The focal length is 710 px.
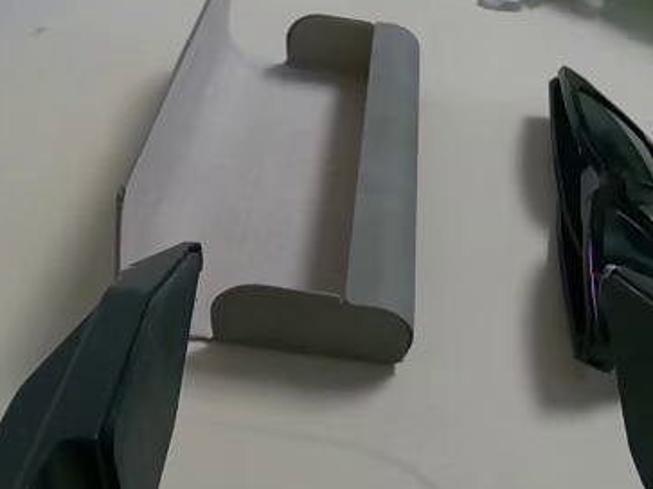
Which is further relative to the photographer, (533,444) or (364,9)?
(364,9)

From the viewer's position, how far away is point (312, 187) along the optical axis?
10.34 inches

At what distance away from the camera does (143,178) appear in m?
0.20

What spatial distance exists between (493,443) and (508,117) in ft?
0.52

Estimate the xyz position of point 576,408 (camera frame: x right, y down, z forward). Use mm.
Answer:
(76, 50, 215)

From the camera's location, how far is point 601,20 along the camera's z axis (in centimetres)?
38.1

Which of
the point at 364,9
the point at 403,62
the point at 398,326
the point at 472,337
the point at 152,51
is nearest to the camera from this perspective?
the point at 398,326

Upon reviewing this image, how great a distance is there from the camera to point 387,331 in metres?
0.20

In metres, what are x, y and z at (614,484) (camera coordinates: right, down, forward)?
(0.082, 0.069, 0.199)

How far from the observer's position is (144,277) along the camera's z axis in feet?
0.36

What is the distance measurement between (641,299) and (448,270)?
0.451ft

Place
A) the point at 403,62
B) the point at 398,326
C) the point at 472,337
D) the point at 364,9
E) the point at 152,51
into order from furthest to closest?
the point at 364,9 > the point at 152,51 > the point at 403,62 > the point at 472,337 > the point at 398,326

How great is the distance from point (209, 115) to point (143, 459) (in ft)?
0.69

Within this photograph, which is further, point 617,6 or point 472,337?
point 617,6

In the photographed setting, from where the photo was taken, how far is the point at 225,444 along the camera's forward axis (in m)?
0.19

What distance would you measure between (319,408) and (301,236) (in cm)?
6.5

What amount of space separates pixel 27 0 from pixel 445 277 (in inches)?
9.37

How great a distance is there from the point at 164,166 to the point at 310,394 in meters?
0.09

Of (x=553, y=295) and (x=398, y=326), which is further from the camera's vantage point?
(x=553, y=295)

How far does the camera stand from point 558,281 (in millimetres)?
250

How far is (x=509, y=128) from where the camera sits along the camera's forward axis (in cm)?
30.6

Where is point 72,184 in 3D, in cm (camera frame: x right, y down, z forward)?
(-9.1, -2.1, 25.5)

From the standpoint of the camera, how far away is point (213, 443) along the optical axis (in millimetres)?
194
